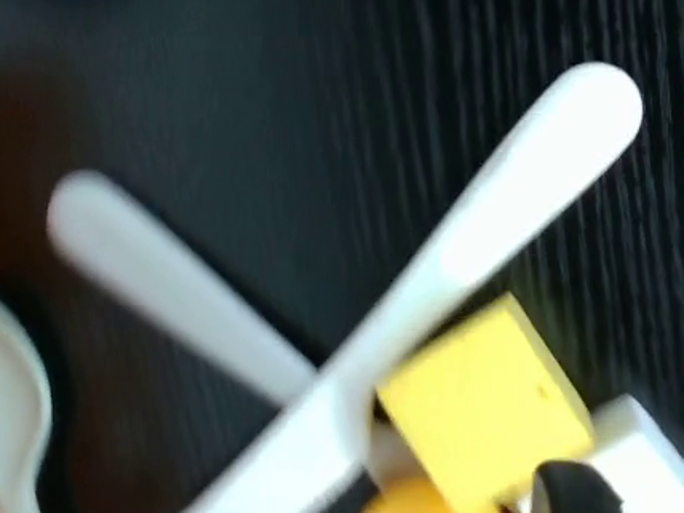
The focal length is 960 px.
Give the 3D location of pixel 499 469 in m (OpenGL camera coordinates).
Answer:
(0.037, -0.050, -0.226)

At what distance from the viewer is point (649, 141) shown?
0.228 metres

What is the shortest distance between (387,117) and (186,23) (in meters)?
0.057

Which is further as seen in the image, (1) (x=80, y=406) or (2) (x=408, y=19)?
(1) (x=80, y=406)

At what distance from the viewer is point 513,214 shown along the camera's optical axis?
233 millimetres

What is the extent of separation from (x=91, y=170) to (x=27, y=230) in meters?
0.026

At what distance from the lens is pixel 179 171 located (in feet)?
0.838

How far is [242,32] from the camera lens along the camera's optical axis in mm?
247

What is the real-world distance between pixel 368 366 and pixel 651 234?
76mm

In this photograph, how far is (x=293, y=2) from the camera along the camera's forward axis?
0.797 ft

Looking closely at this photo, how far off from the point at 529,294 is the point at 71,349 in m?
0.128

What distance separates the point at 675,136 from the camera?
0.227m

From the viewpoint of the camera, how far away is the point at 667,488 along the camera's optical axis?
0.230 meters

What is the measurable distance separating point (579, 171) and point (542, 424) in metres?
0.060

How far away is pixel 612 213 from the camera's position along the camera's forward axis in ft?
0.763

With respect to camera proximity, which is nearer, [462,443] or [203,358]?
[462,443]

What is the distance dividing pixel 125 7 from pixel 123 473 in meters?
0.129

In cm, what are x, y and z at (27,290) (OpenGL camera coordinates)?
(-8.8, -0.9, -27.0)

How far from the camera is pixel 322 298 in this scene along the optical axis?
0.251 meters

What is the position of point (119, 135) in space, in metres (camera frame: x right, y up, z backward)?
(-0.059, 0.032, -0.258)
